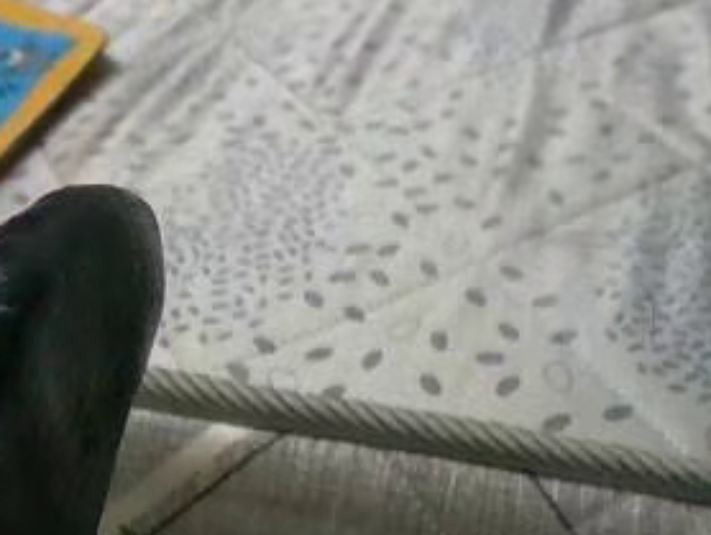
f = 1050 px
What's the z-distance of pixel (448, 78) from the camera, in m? Approximately 0.431m.
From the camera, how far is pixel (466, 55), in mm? Approximately 445mm.
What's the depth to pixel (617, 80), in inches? Approximately 16.6in.
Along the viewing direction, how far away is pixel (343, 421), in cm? Approximately 30.0cm.
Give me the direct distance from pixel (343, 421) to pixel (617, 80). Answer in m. Approximately 0.204m.
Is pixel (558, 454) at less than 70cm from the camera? Yep.
